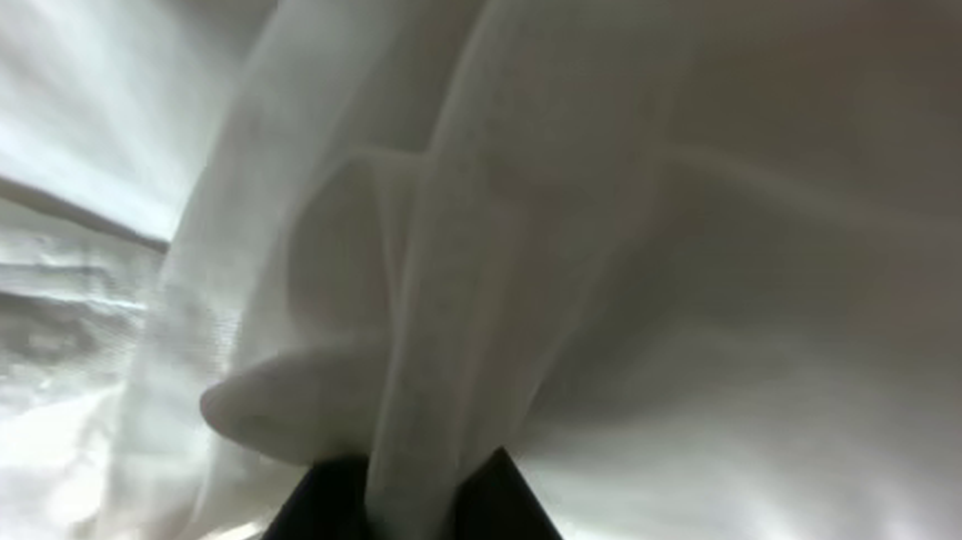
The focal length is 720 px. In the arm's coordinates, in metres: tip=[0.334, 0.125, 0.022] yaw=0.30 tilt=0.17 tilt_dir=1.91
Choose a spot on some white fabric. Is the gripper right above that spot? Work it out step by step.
White fabric: at (620, 112)
Going straight down, the gripper lands at: (411, 472)
Offset right in the image ~ 0.025 m
Offset up in the image ~ 0.047 m
Image right, in the arm's axes = (cos(yaw), sin(yaw)) = (cos(0.30), sin(0.30)) = (0.955, 0.296)
Image up, in the arm's axes = (-sin(yaw), cos(yaw)) = (-0.296, 0.955)
Move = offset right * image right + offset up * image up = 0.025 * (0.955, 0.296) + 0.047 * (-0.296, 0.955) = (0.010, 0.052) m
Target = tip + move = (0.334, 0.125) + (0.010, 0.052) = (0.344, 0.177) m
Distance to move = sqrt(0.010**2 + 0.052**2) = 0.053 m
Lined up (within 0.02 m)? 0.053 >= 0.02, so no
